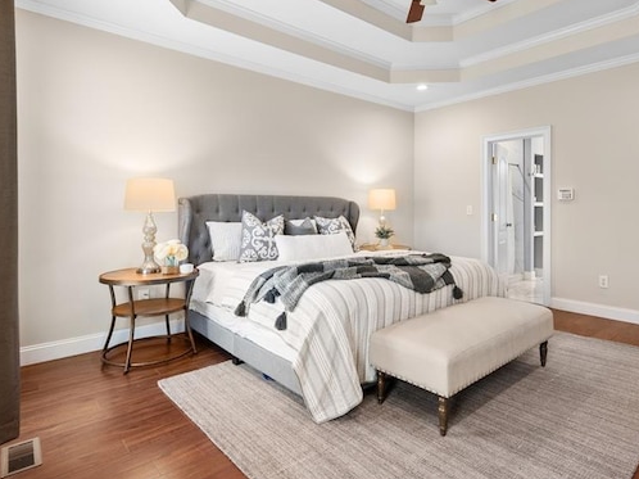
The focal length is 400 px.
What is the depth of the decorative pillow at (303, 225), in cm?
401.6
